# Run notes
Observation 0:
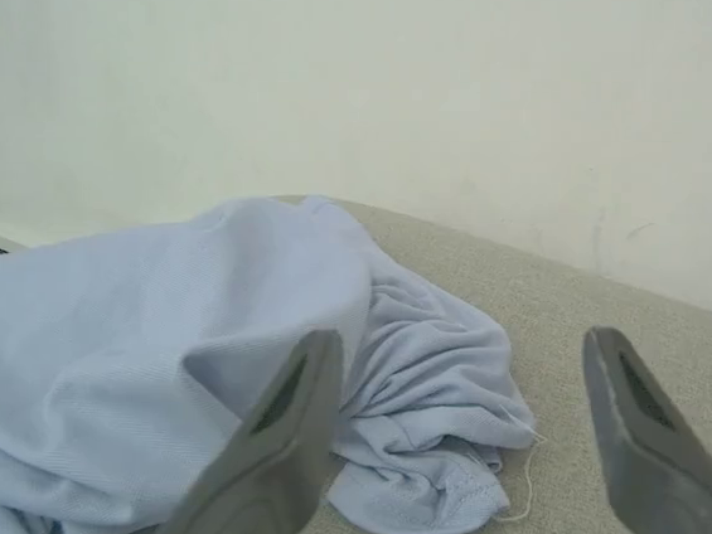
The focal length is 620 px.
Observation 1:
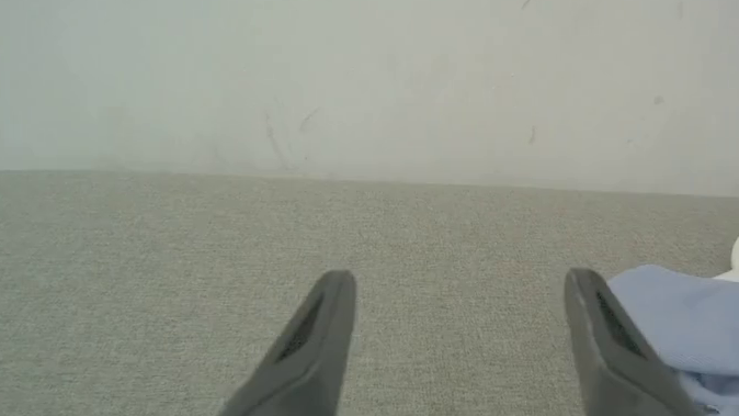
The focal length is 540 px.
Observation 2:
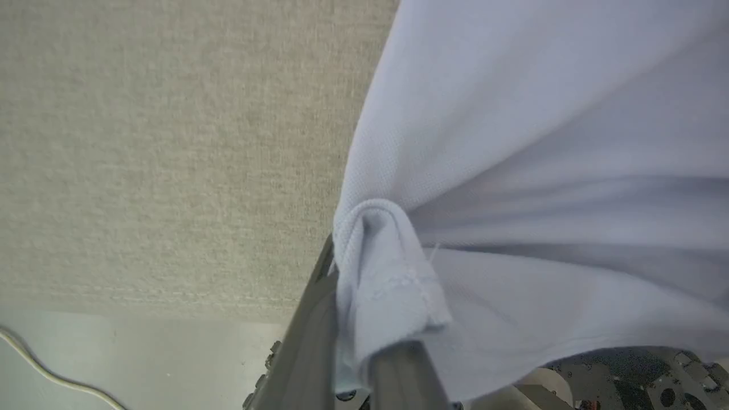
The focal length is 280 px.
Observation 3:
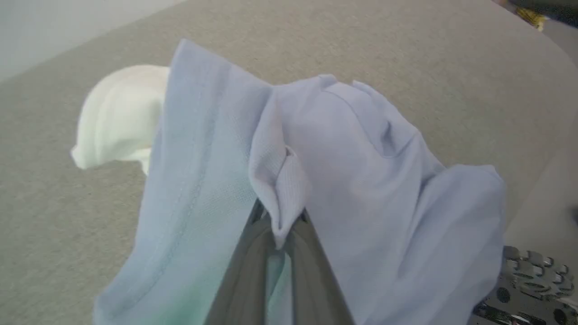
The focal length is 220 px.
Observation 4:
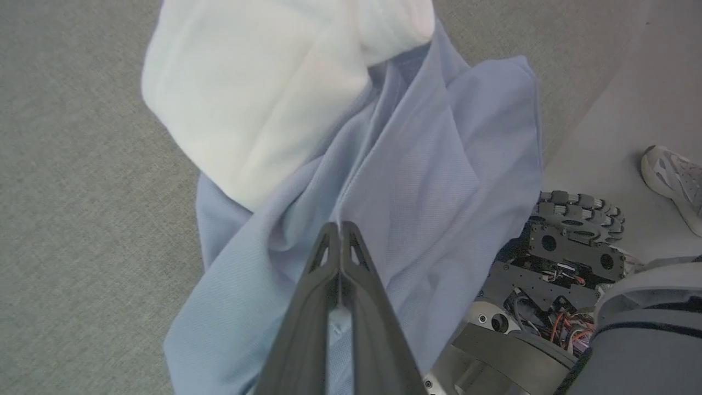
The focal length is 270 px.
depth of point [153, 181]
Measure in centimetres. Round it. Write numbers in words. sixteen centimetres
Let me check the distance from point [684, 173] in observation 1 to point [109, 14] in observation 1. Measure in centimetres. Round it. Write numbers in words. sixty centimetres
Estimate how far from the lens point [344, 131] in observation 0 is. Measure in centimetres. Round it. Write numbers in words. seventy centimetres
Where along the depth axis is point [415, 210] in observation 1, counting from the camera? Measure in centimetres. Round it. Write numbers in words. forty centimetres
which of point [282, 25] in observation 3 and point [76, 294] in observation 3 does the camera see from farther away point [282, 25] in observation 3
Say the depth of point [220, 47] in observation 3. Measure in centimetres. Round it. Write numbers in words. twenty-seven centimetres
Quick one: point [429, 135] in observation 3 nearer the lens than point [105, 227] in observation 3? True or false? false
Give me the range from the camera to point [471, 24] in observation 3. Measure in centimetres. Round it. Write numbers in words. thirty-two centimetres
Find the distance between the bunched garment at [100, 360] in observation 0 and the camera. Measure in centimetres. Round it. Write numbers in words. twenty-three centimetres
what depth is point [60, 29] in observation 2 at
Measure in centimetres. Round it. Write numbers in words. thirteen centimetres
